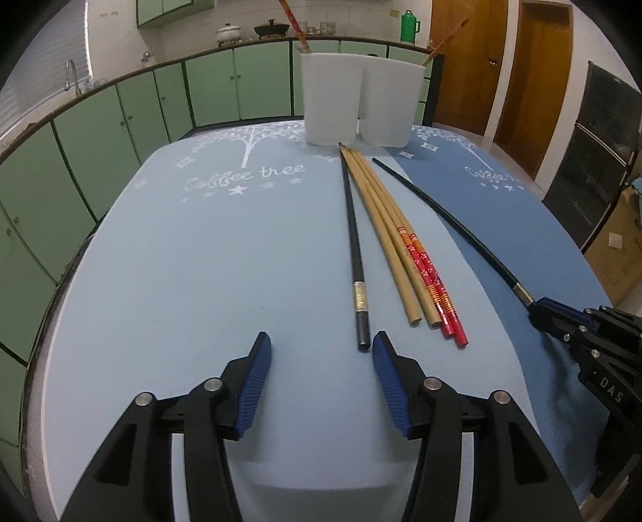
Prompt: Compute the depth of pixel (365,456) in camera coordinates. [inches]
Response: Around 4in.

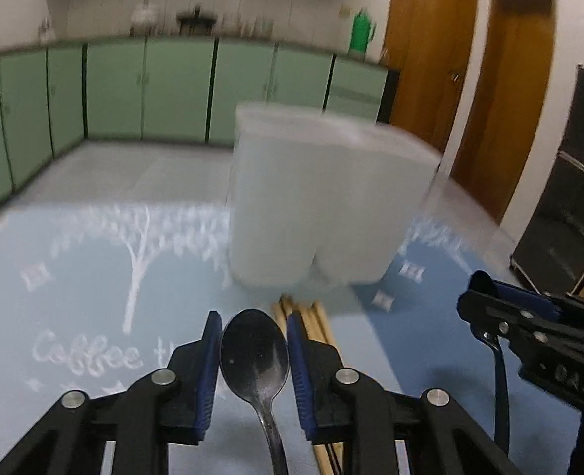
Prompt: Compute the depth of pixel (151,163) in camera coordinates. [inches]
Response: Around 64in.

